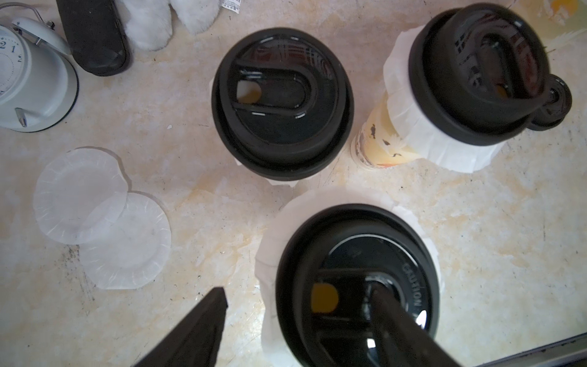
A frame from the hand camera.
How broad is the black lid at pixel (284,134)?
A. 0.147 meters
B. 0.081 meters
B
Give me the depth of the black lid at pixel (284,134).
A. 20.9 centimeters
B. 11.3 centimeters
B
